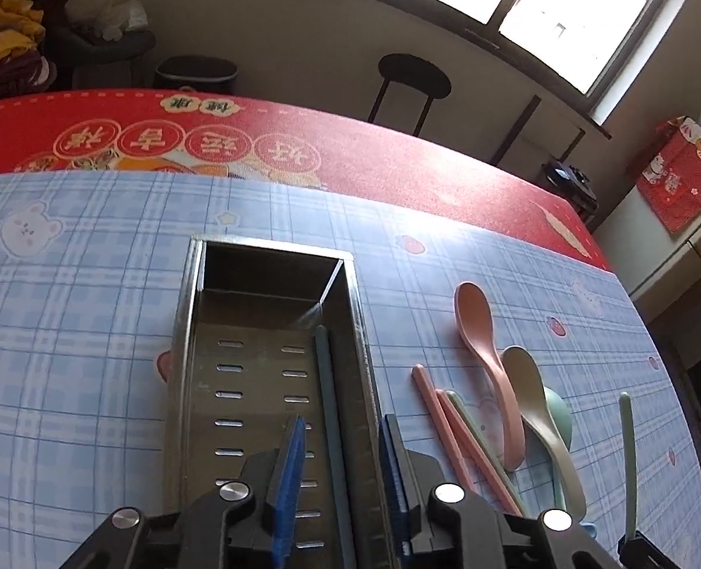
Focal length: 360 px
> Let me know the depth of the long tray at pixel (182, 351). Measure in centimeters. Roughly is fine. Format: JSON
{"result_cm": 14}
> Work out how far the spot at (373, 88) is from the camera's viewpoint. Measure in centimeters. Roughly is fine. Format: JSON
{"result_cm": 111}
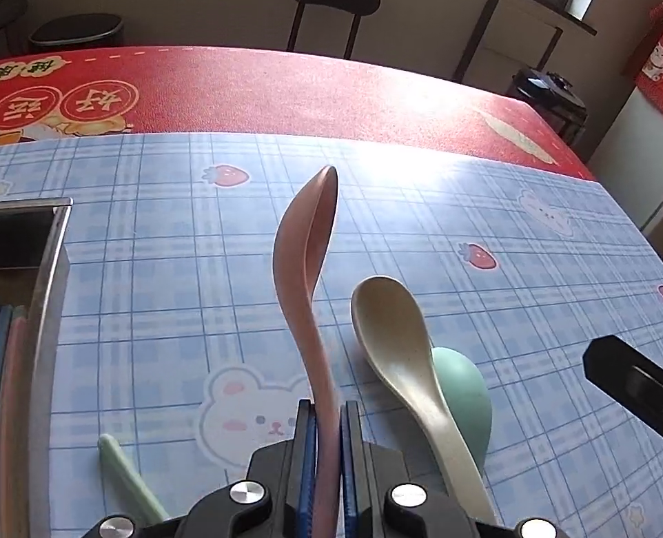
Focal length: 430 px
> Let me know the depth of the pink spoon at pixel (307, 286). Measure in centimeters. Roughly is fine. Format: JSON
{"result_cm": 12}
> Work out how far the cream spoon at pixel (409, 368) is from the camera's viewpoint. Measure in centimeters. Roughly is fine. Format: JSON
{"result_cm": 19}
